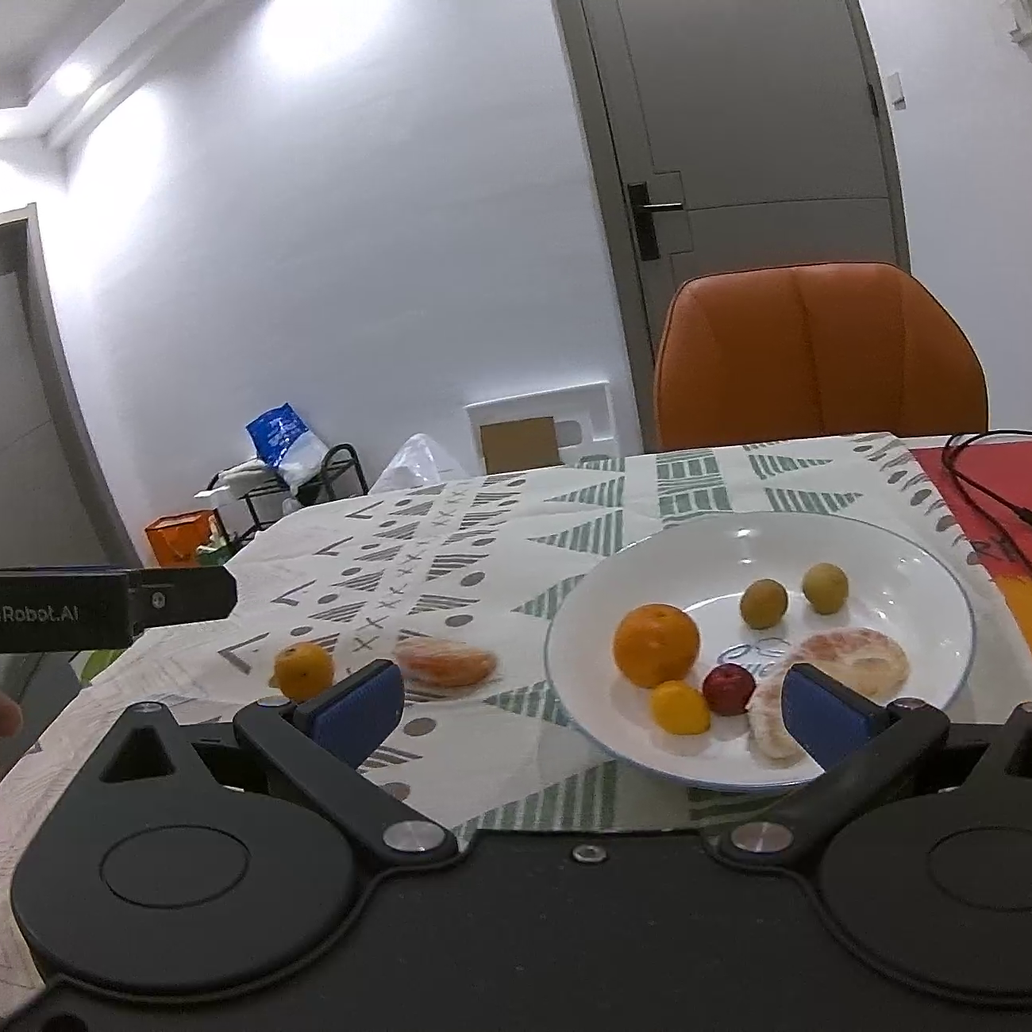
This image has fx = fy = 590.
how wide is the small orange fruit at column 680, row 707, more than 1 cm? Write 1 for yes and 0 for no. 1
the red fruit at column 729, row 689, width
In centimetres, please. About 2.3 cm, judging by the image.
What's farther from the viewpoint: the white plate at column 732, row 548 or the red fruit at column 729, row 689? The white plate is more distant.
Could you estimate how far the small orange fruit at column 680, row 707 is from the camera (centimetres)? That's 25.0 cm.
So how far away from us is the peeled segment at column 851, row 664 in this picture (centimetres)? Close to 25.1 cm.
